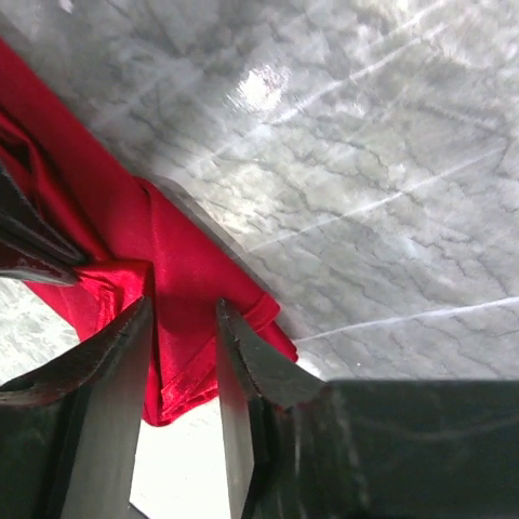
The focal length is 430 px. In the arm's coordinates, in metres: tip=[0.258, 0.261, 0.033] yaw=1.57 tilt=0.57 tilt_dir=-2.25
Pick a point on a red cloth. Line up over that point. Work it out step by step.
Red cloth: at (109, 211)
Where the gripper would land: (189, 299)
Offset right in the picture ≈ -0.035 m
Offset up in the picture ≈ 0.026 m
Picture right, in the arm's axes = (cos(yaw), sin(yaw)) = (cos(1.57), sin(1.57)) = (0.001, 1.000)
Picture up, in the arm's axes = (-sin(yaw), cos(yaw)) = (-1.000, 0.001)
Move = offset right * picture right + offset up * picture up = -0.035 * (0.001, 1.000) + 0.026 * (-1.000, 0.001) = (-0.026, -0.035) m
Goal = tip + move = (0.258, 0.261) + (-0.026, -0.035) = (0.232, 0.226) m
Length of the move = sqrt((-0.026)^2 + (-0.035)^2) = 0.044 m
Already lined up (within 0.02 m)? 0.044 >= 0.02, so no
